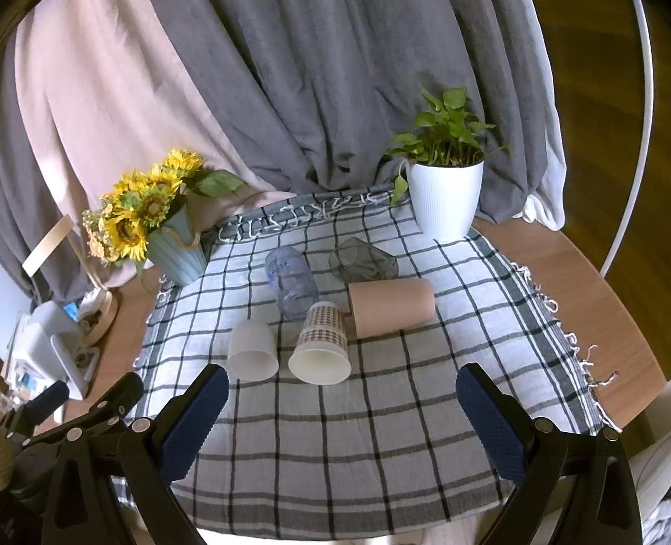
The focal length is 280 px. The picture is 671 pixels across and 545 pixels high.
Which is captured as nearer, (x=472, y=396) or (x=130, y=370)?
(x=472, y=396)

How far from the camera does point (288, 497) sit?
230 mm

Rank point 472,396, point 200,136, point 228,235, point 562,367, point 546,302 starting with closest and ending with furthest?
point 472,396, point 562,367, point 546,302, point 200,136, point 228,235

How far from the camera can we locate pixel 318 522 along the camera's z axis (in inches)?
8.00

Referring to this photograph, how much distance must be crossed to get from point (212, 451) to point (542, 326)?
485mm

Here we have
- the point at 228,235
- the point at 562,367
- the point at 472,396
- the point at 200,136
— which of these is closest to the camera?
the point at 472,396

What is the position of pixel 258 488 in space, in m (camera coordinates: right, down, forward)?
(-0.091, 0.248, 0.241)

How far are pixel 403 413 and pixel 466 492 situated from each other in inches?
4.85

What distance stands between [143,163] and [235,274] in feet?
1.168

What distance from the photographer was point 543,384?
0.253 m

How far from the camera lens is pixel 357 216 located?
0.602 meters

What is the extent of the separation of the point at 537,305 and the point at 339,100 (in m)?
0.472

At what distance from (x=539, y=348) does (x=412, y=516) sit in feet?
0.869

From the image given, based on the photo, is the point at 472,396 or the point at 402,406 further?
the point at 402,406

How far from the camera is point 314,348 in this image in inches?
11.66

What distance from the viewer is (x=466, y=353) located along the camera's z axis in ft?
1.050

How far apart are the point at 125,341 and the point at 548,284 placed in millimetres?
845

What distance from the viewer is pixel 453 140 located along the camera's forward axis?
15.51 inches

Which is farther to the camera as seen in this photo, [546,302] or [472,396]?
[546,302]

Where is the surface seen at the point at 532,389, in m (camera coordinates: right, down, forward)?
(0.241, 0.141, 0.255)

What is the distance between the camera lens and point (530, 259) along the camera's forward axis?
417 mm

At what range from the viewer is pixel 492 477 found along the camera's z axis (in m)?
0.198

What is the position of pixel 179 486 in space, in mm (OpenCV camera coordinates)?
(-211, 280, 242)
